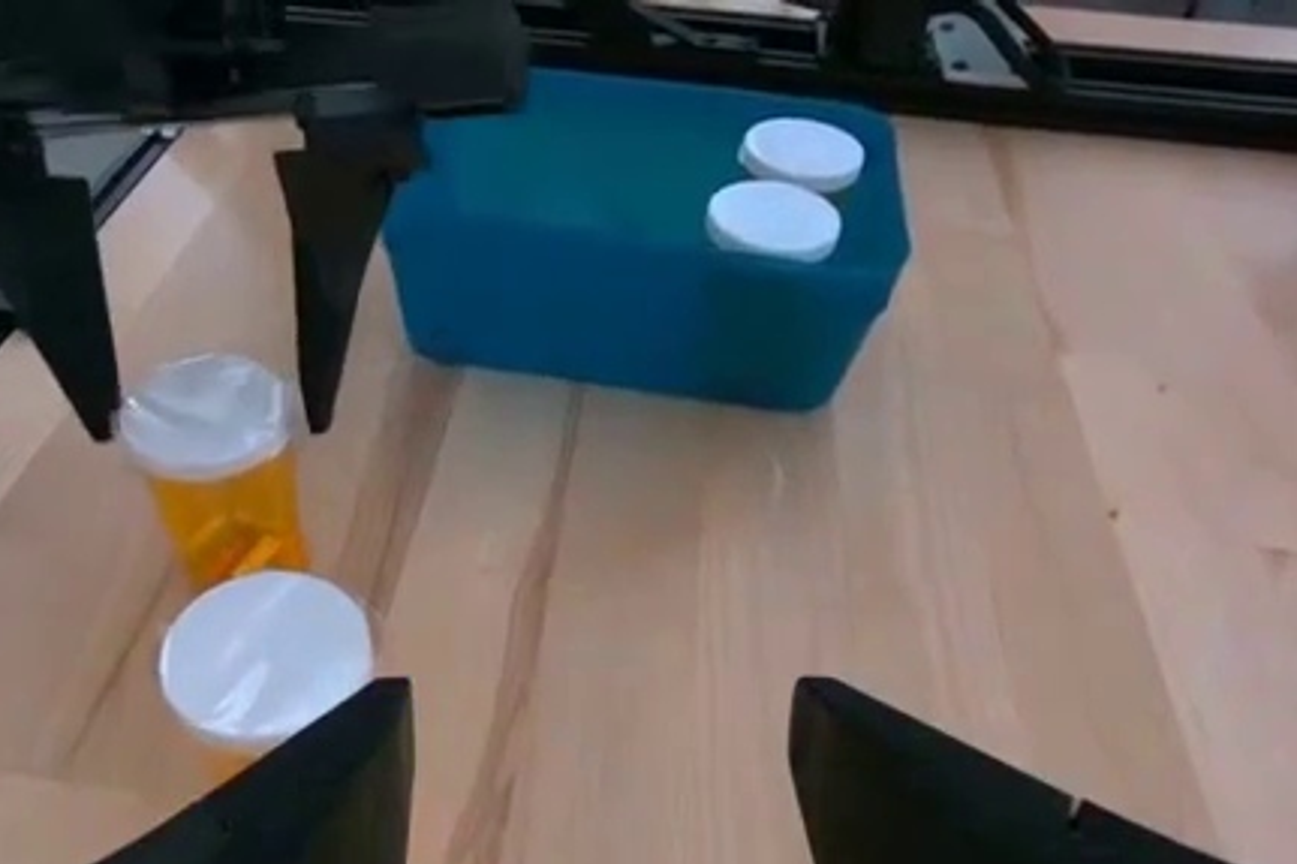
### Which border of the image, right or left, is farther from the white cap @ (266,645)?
right

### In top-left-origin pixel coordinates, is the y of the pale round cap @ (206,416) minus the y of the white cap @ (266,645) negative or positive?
negative

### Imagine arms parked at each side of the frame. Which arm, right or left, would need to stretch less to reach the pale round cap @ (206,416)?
left

